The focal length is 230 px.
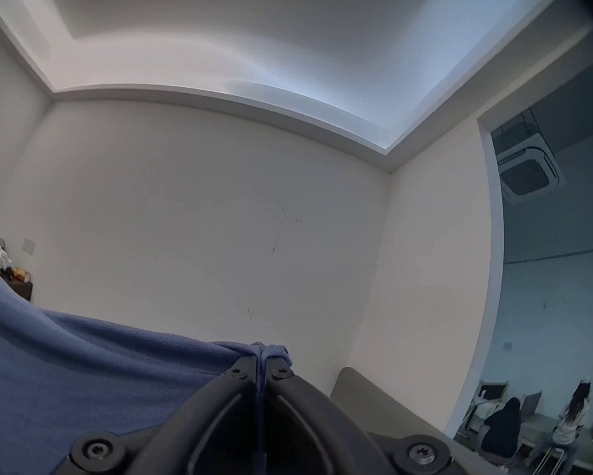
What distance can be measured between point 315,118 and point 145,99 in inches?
50.56

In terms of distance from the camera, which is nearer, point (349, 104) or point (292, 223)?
point (292, 223)

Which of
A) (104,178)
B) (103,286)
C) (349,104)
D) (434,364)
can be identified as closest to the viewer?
(434,364)

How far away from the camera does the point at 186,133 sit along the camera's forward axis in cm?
135.0

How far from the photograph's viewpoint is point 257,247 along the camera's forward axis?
130.9 cm

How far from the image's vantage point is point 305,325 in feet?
4.206

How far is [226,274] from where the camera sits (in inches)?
48.74

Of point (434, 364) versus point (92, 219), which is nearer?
point (434, 364)

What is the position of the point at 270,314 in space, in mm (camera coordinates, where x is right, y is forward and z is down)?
(-140, 1250, 437)

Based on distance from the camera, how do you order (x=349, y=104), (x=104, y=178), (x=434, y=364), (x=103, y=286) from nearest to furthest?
(x=434, y=364)
(x=103, y=286)
(x=104, y=178)
(x=349, y=104)

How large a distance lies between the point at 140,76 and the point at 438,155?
2.163m

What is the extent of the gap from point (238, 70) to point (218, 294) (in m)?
1.614

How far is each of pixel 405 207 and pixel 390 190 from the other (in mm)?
302

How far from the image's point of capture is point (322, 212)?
1.443 metres

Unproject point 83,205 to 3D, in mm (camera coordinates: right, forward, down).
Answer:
(-1418, 1092, -270)

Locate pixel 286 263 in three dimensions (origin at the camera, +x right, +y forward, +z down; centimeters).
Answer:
(-5.8, 132.9, 15.0)

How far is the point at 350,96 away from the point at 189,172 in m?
1.323

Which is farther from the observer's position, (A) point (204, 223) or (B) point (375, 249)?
(B) point (375, 249)

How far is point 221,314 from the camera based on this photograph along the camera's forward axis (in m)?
1.186

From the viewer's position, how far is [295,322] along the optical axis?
1.272 metres

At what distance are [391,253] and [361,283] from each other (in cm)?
26.5

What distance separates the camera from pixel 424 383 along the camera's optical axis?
2.307 feet

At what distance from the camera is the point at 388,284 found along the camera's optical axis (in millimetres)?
1249
